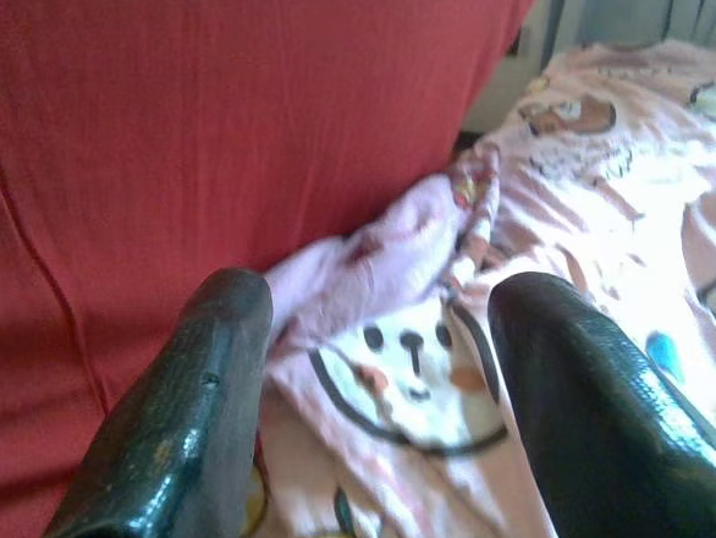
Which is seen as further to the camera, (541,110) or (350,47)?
(541,110)

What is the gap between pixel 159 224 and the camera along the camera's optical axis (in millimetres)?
333

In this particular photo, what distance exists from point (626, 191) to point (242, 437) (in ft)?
2.531

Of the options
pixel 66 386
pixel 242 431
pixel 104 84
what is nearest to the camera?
pixel 242 431

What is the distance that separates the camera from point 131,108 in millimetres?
263

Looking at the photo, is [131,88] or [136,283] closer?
[131,88]

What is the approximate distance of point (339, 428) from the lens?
0.362 m

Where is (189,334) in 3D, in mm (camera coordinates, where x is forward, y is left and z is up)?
(72, 25, -10)

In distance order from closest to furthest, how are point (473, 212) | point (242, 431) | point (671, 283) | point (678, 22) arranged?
point (242, 431)
point (671, 283)
point (473, 212)
point (678, 22)

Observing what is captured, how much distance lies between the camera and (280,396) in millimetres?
377

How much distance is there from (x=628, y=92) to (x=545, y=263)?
27.36 inches

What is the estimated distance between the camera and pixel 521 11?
2.076 feet

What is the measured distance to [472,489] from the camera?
0.357m

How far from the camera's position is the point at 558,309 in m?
0.081

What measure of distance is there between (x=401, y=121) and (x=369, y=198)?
0.107 metres

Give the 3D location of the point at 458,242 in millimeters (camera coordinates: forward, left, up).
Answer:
(610, -123, 31)

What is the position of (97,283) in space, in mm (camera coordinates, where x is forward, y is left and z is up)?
(310, 166, -9)

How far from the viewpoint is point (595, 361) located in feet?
0.220

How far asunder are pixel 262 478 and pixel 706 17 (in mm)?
1487

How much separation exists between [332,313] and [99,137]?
268mm

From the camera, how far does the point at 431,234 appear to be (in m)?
0.566

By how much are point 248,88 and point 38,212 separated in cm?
15.1

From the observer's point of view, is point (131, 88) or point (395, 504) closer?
point (131, 88)
